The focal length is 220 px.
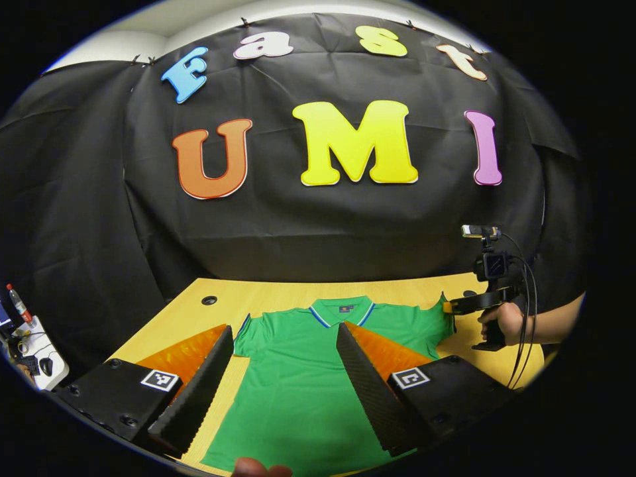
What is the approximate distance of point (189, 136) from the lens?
559 mm

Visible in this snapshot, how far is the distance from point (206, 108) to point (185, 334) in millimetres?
812

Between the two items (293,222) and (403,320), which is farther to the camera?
(293,222)

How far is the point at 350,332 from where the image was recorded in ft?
0.42

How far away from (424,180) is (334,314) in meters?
0.50

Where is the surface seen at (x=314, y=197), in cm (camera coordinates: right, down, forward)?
(-0.9, -13.4, 60.6)

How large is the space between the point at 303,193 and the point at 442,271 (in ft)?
1.88

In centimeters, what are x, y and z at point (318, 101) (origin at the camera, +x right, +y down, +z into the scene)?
(1.9, -46.9, 51.7)

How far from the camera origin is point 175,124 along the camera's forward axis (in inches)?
21.37

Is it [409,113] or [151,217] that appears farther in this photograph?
[151,217]

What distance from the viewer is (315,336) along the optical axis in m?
0.44

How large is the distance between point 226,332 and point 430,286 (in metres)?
0.66

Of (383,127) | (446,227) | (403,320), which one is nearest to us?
(403,320)

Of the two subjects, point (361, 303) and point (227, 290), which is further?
point (227, 290)

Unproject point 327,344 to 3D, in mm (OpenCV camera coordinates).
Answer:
(28, 260, 406)

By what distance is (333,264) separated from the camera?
0.67 metres

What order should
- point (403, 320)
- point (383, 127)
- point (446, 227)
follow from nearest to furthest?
point (403, 320)
point (383, 127)
point (446, 227)

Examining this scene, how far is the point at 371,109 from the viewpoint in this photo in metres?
0.51

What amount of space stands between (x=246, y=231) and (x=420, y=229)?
55.1 centimetres

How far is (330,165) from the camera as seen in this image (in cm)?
57.8

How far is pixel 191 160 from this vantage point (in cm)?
58.6

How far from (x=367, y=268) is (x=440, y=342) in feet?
1.19

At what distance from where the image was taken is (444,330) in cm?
38.4
